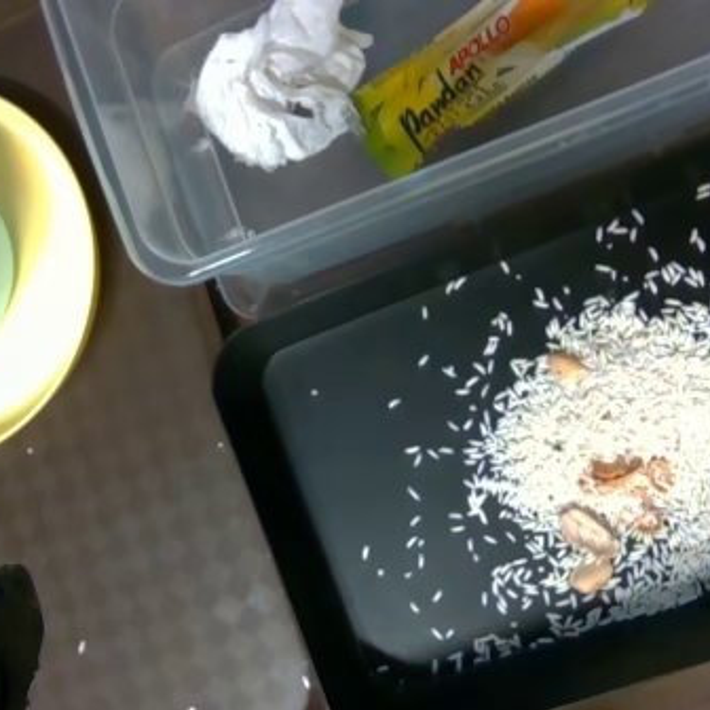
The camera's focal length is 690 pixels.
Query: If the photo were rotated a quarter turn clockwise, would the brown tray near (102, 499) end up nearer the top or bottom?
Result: top
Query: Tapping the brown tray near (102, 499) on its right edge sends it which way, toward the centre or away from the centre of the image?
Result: away from the centre
